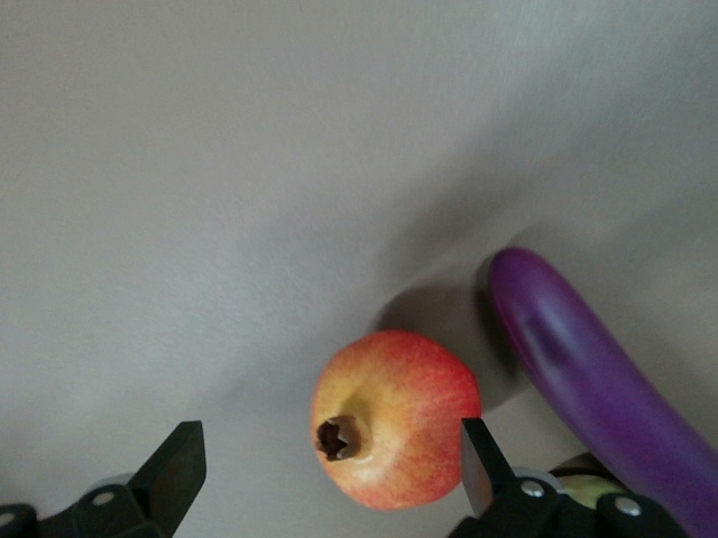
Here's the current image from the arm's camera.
Going straight from the pomegranate located at (395,417) to the purple eggplant located at (588,365) covers 3.1in.
The distance from the camera to the purple eggplant located at (588,365) is 6.7in.
Of the pomegranate located at (395,417) and the point at (546,163), the one with the larger depth is the point at (546,163).
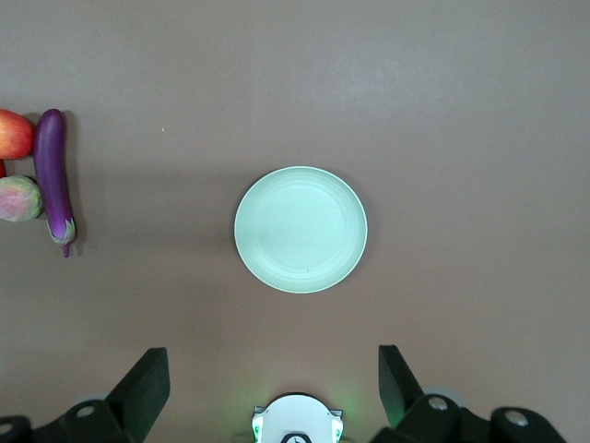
Going straight from the point at (486,193) to the green plate located at (300,229) covers 12.6in.
The distance from the camera to the green plate located at (300,229) is 24.5in.
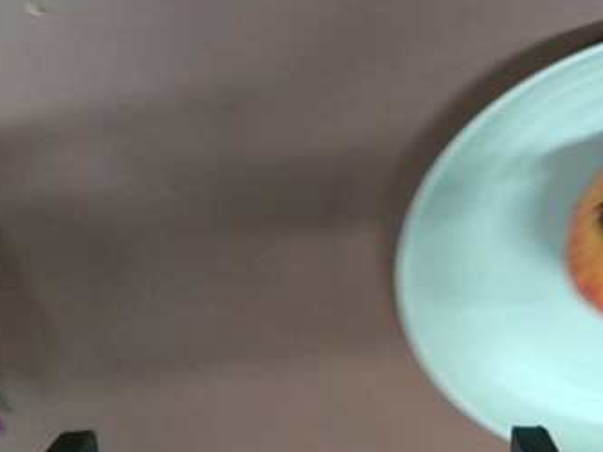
Going straight from the point at (425,155) to the point at (171,130) covers 4.5in.
The distance from the camera to the point at (171,130) is 12.4in.
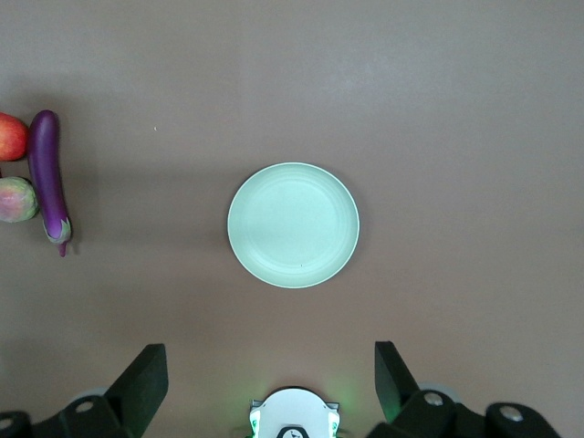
Going straight from the eggplant located at (49,179) to the green plate located at (294,224) covers 16.4in.
The distance from the camera to the green plate located at (294,224) is 24.5in.
